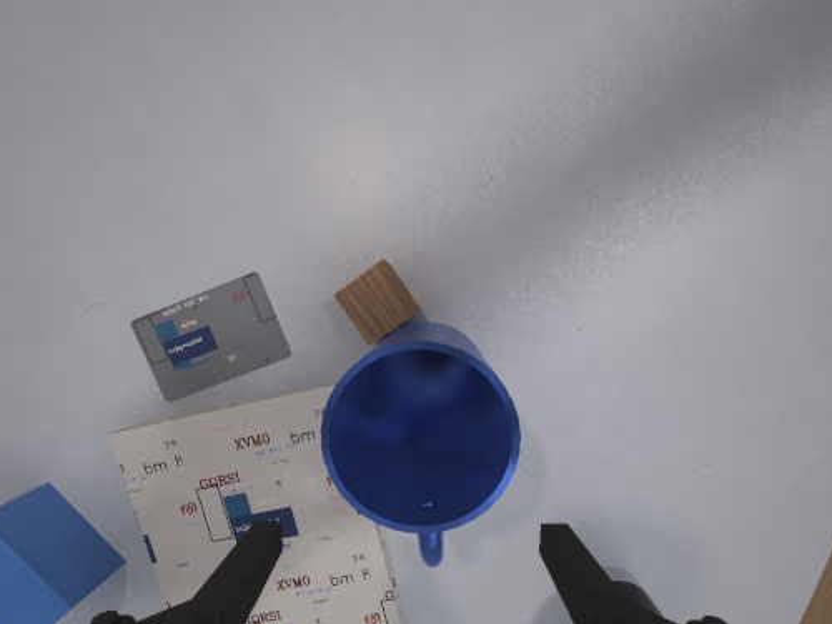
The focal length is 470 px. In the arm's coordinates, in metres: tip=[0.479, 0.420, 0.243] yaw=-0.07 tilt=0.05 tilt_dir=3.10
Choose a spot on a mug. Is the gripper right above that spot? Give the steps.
Mug: pixel (421, 435)
Going straight down, the gripper lands at: (424, 412)
Gap right in the image ~ -0.002 m
Gap up in the image ~ -0.014 m
Image right, in the arm's axes = (cos(yaw), sin(yaw)) = (cos(-0.07), sin(-0.07)) = (0.998, -0.070)
Image up, in the arm's axes = (-sin(yaw), cos(yaw)) = (0.070, 0.998)
Move = gap right * image right + gap up * image up = -0.002 * (0.998, -0.070) + (-0.014) * (0.070, 0.998) = (-0.003, -0.014) m
Target = tip + move = (0.479, 0.420) + (-0.003, -0.014) = (0.476, 0.406) m
Length of the move = sqrt((-0.003)**2 + (-0.014)**2) = 0.014 m
Lined up (within 0.02 m)? 0.014 < 0.02, so yes
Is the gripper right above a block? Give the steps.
Block: pixel (25, 564)
Going straight down, the gripper lands at: (424, 412)
Gap right in the image ~ -0.221 m
Gap up in the image ~ -0.081 m
Image right, in the arm's axes = (cos(yaw), sin(yaw)) = (cos(-0.07), sin(-0.07)) = (0.998, -0.070)
Image up, in the arm's axes = (-sin(yaw), cos(yaw)) = (0.070, 0.998)
Move = gap right * image right + gap up * image up = -0.221 * (0.998, -0.070) + (-0.081) * (0.070, 0.998) = (-0.226, -0.065) m
Target = tip + move = (0.479, 0.420) + (-0.226, -0.065) = (0.253, 0.355) m
Length of the move = sqrt((-0.226)**2 + (-0.065)**2) = 0.235 m
Lined up (within 0.02 m)? 0.235 >= 0.02, so no
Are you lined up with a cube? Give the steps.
Cube: pixel (376, 302)
Going straight down, the gripper lands at: (424, 412)
Gap right in the image ~ -0.026 m
Gap up in the image ~ 0.065 m
Image right, in the arm's axes = (cos(yaw), sin(yaw)) = (cos(-0.07), sin(-0.07)) = (0.998, -0.070)
Image up, in the arm's axes = (-sin(yaw), cos(yaw)) = (0.070, 0.998)
Move = gap right * image right + gap up * image up = -0.026 * (0.998, -0.070) + 0.065 * (0.070, 0.998) = (-0.021, 0.067) m
Target = tip + move = (0.479, 0.420) + (-0.021, 0.067) = (0.458, 0.487) m
Length of the move = sqrt((-0.021)**2 + 0.067**2) = 0.070 m
Lined up (within 0.02 m)? 0.070 >= 0.02, so no
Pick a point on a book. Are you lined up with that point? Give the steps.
Book: pixel (320, 578)
Going straight down, the gripper lands at: (424, 412)
Gap right in the image ~ -0.064 m
Gap up in the image ~ -0.105 m
Image right, in the arm's axes = (cos(yaw), sin(yaw)) = (cos(-0.07), sin(-0.07)) = (0.998, -0.070)
Image up, in the arm's axes = (-sin(yaw), cos(yaw)) = (0.070, 0.998)
Move = gap right * image right + gap up * image up = -0.064 * (0.998, -0.070) + (-0.105) * (0.070, 0.998) = (-0.071, -0.100) m
Target = tip + move = (0.479, 0.420) + (-0.071, -0.100) = (0.408, 0.320) m
Length of the move = sqrt((-0.071)**2 + (-0.100)**2) = 0.123 m
Lined up (within 0.02 m)? 0.123 >= 0.02, so no
